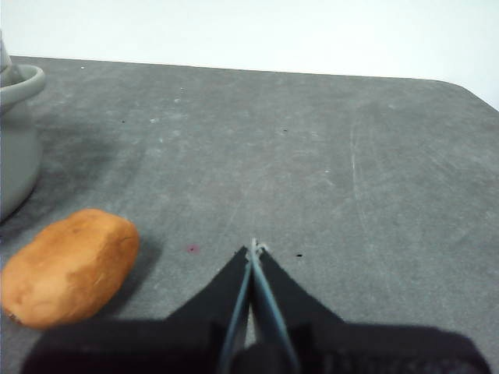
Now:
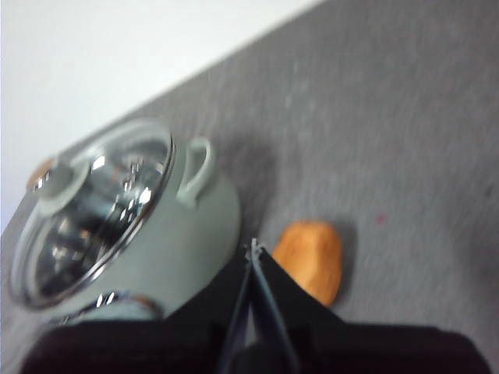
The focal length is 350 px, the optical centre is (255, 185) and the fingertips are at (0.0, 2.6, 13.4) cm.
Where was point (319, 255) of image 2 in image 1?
[107, 245]
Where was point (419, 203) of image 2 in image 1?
[236, 247]
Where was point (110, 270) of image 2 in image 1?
out of view
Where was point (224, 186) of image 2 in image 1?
[31, 142]
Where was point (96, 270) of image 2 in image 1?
out of view
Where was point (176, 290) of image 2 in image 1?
out of view
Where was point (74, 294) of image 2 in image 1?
out of view
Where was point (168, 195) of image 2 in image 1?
out of view
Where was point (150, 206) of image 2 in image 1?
out of view
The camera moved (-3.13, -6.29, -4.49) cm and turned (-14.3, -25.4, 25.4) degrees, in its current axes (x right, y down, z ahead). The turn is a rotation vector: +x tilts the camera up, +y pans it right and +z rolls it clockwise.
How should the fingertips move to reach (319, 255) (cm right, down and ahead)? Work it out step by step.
Same point in image 1: (107, 245)
Lens distortion: small
With the camera's turn undone = (107, 245) rotated by (14.3, 25.4, -25.4) degrees = (285, 177)
Parallax in y = 177 - 255 = -78 px
Pixels from centre = 177 - 185 = -8 px
Depth = (focal length * move down - pixels from centre * move ahead) / parallax = (350 * (-6.29) - (-8) * (-4.49)) / (-78) = (-2201.5 - 35.92) / (-78) = -2237.42 / (-78) = 28.7 cm
Right of the camera = (x - centre x) * depth / focal length = (319 - 255) * 28.7 / 350 = 5.2 cm
Down from the camera = (y - centre y) * depth / focal length = (255 - 185) * 28.7 / 350 = 5.7 cm
Offset = (right, down, depth) - fingertips = (5.2, 5.7, 28.7) - (0.0, 2.6, 13.4) = (5.2, 3.1, 15.3) cm
If I closed now, would that point be between the fingertips? no
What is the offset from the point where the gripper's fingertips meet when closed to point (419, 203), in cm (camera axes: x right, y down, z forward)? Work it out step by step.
Same point in image 1: (236, 247)
Lens distortion: small
With the camera's turn undone = (236, 247) rotated by (14.3, 25.4, -25.4) degrees = (405, 128)
Parallax in y = 128 - 203 = -75 px
Pixels from centre = 128 - 185 = -57 px
Depth = (focal length * move down - pixels from centre * move ahead) / parallax = (350 * (-6.29) - (-57) * (-4.49)) / (-75) = (-2201.5 - 255.93) / (-75) = -2457.43 / (-75) = 32.8 cm
Right of the camera ≈ 15.2 cm
Down from the camera ≈ 1.7 cm
Offset = (right, down, depth) - fingertips = (15.2, 1.7, 32.8) - (0.0, 2.6, 13.4) = (15.2, -0.9, 19.4) cm
If I closed now, would that point be between the fingertips? no
